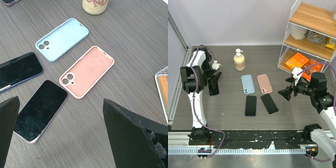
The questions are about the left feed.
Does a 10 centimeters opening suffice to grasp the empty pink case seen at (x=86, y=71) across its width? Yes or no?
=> Yes.
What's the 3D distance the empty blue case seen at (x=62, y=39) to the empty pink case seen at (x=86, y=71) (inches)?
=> Roughly 4.8 inches.
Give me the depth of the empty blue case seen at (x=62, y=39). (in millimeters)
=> The empty blue case seen at (x=62, y=39) sits about 433 millimeters away.
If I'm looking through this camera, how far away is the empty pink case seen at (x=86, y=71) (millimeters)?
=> Roughly 398 millimeters from the viewpoint.
